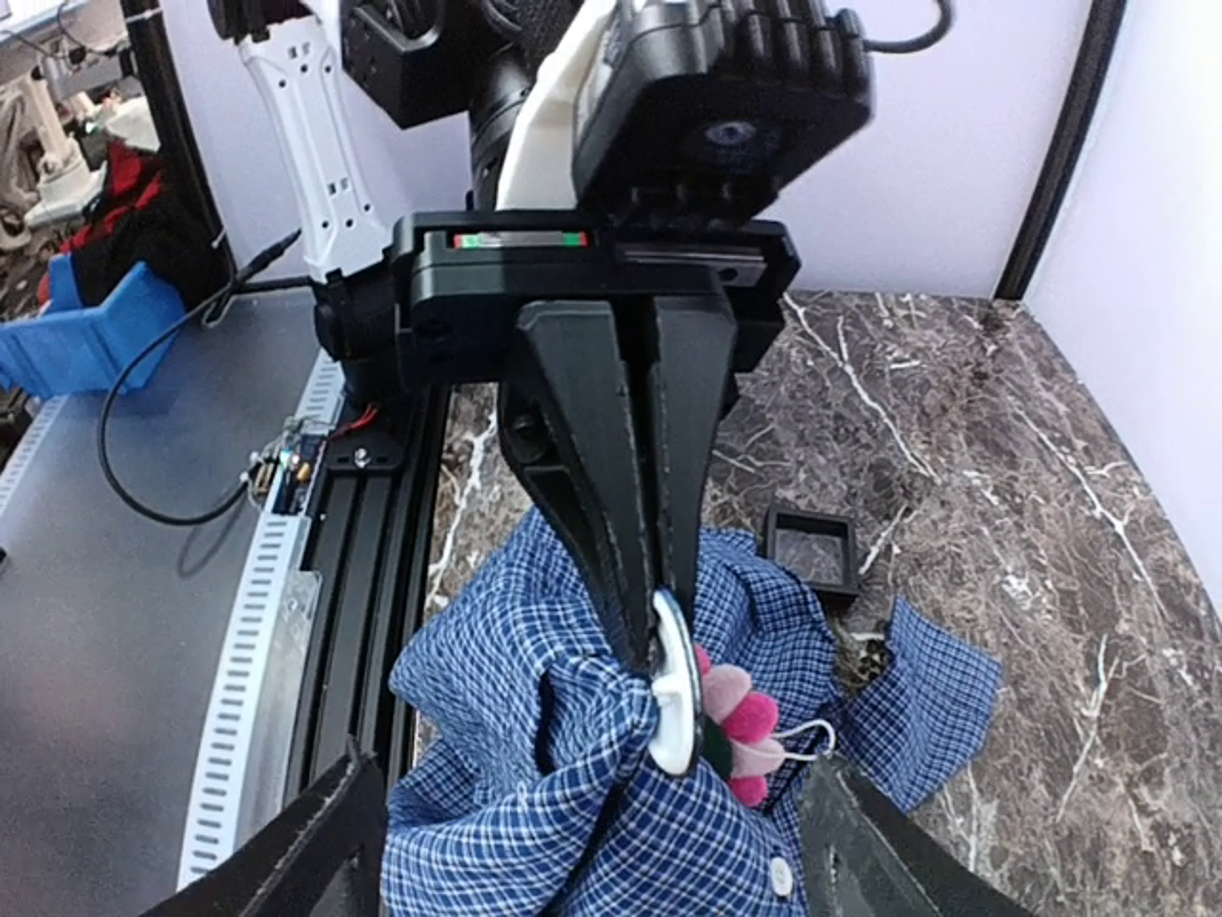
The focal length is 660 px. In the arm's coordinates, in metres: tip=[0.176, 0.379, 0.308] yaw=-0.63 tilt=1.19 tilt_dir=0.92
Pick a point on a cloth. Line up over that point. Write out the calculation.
Cloth: pixel (537, 807)
Spot straight below the gripper: (585, 848)
Offset right in the picture ≈ -0.012 m
Offset up in the picture ≈ 0.008 m
Picture right, in the arm's axes = (cos(yaw), sin(yaw)) = (cos(-0.63), sin(-0.63)) = (0.808, -0.589)
Picture up, in the arm's axes = (-sin(yaw), cos(yaw)) = (0.589, 0.808)
Move = offset right × picture right + offset up × picture up = -0.012 × (0.808, -0.589) + 0.008 × (0.589, 0.808) = (-0.005, 0.014) m
New position = tip + move = (0.176, 0.379) + (-0.005, 0.014) = (0.171, 0.393) m
Distance to move = √((-0.005)² + 0.014²) = 0.015 m
Already lined up (within 0.02 m)? 0.015 < 0.02, so yes
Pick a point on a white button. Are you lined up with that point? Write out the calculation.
White button: pixel (783, 877)
Spot straight below the gripper: (585, 848)
Offset right in the picture ≈ 0.062 m
Offset up in the picture ≈ -0.005 m
Picture right, in the arm's axes = (cos(yaw), sin(yaw)) = (cos(-0.63), sin(-0.63)) = (0.808, -0.589)
Picture up, in the arm's axes = (-sin(yaw), cos(yaw)) = (0.589, 0.808)
Move = offset right × picture right + offset up × picture up = 0.062 × (0.808, -0.589) + (-0.005) × (0.589, 0.808) = (0.047, -0.041) m
New position = tip + move = (0.176, 0.379) + (0.047, -0.041) = (0.223, 0.338) m
Distance to move = √(0.047² + (-0.041)²) = 0.062 m
Lined up (within 0.02 m)? 0.062 ≥ 0.02, so no
